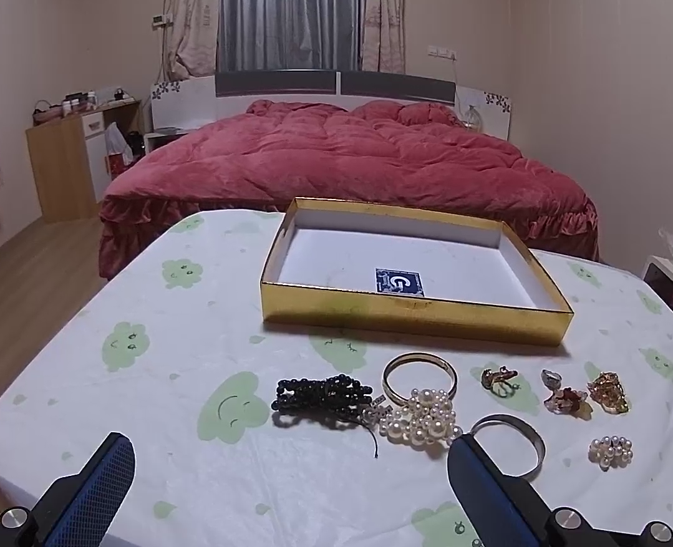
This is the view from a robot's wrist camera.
Question: Do you see an open gold box anywhere? Reply YES or NO.
Answer: YES

Question: I need to know: is the spot at [491, 329] nearer the camera than the spot at [257, 103] is? Reply YES or NO.
Answer: YES

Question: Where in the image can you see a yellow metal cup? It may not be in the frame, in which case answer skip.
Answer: skip

Question: Quick one: the spot at [41, 261] or the red quilt at [342, 164], which is farther out from the camera? It may not be in the frame, in which case answer skip.
Answer: The spot at [41, 261]

Question: Relative to the camera, is the spot at [95, 183] farther off than the spot at [171, 273]? Reply YES or NO.
Answer: YES

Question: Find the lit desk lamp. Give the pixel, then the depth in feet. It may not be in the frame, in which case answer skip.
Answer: skip

Question: Between the wooden desk and the spot at [164, 37], which is nearer the lens? It may not be in the frame, in which case answer skip.
Answer: The wooden desk

